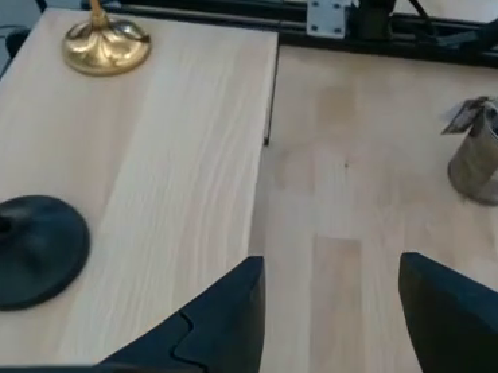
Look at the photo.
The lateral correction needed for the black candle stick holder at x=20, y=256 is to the left.
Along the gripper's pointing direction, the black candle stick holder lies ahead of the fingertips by 10.6cm.
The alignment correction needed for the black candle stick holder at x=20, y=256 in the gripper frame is 15.2cm to the left and 5.4cm down.
